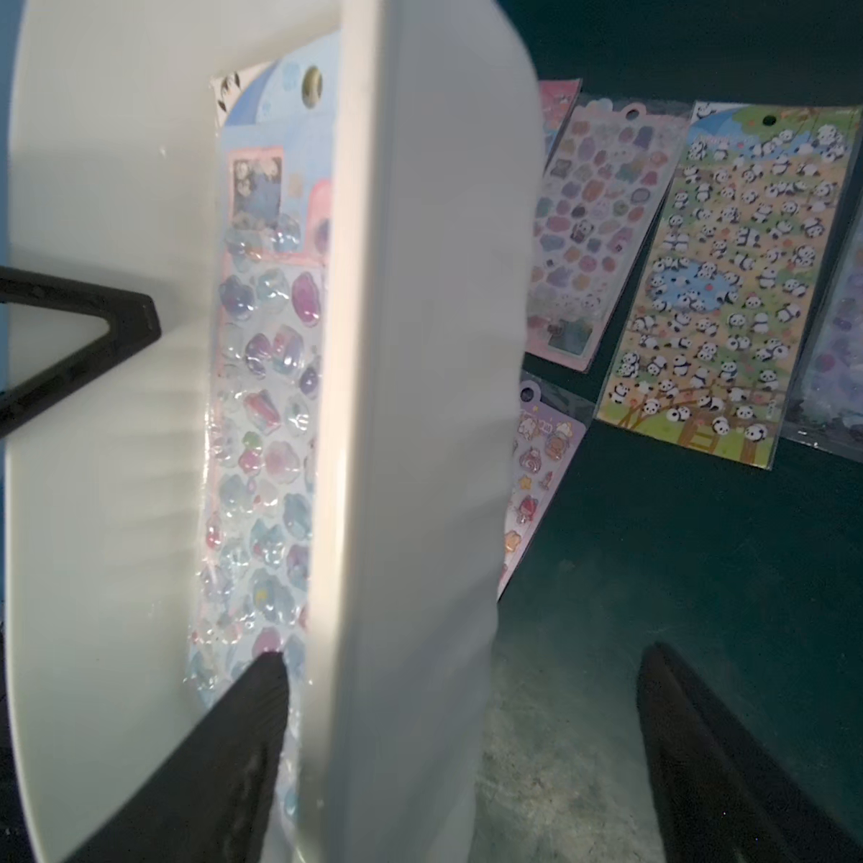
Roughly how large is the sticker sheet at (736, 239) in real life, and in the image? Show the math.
True size ≈ 22.2 cm
Edge pixels: (681, 445), (773, 106)
Apparent size = sqrt((773 - 681)^2 + (445 - 106)^2) = 351 px
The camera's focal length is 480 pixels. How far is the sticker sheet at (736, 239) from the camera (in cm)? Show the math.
Distance from the camera = focal length * true size / apparent size = 480 * 22.2 / 351 = 30.4 cm
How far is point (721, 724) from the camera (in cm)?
7.5
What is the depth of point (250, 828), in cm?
8.4
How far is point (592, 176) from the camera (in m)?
0.37
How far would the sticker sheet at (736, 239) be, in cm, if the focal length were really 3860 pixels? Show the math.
Distance from the camera = focal length * true size / apparent size = 3860 * 22.2 / 351 = 244.1 cm
